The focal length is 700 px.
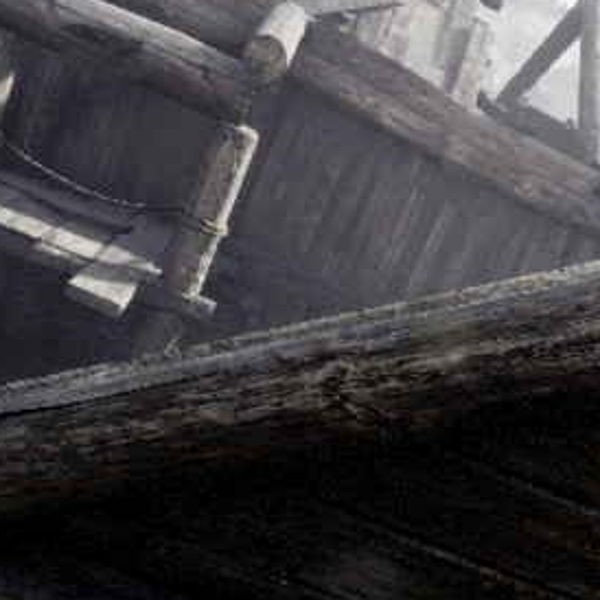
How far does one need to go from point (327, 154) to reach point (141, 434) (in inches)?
322

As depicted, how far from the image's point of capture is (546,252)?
1012cm

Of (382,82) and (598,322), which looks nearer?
(598,322)

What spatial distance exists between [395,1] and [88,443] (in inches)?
410

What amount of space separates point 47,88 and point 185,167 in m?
1.73

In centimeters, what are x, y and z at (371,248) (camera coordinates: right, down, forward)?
(106, -66, 1014)

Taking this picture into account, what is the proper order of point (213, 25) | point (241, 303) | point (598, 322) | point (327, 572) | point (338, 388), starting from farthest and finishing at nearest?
1. point (241, 303)
2. point (213, 25)
3. point (327, 572)
4. point (338, 388)
5. point (598, 322)

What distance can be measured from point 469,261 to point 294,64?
3400 mm

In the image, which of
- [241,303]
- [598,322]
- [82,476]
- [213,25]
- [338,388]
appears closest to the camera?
[598,322]

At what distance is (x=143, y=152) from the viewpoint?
9916 millimetres

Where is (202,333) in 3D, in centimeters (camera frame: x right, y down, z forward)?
(-132, 56, 1044)

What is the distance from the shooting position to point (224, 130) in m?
7.66

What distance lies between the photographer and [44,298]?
10.4 meters

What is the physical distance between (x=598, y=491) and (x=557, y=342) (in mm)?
661

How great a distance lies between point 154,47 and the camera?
295 inches

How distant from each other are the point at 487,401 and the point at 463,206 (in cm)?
853

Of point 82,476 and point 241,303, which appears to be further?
point 241,303

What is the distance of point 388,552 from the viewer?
7.51 ft

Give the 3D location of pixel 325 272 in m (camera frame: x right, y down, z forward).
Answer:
(0.42, -0.32, 10.20)

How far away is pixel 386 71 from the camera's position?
9.69m

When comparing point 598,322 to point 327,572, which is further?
point 327,572

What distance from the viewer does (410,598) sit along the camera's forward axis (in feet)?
7.57

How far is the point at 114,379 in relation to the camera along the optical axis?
219 cm
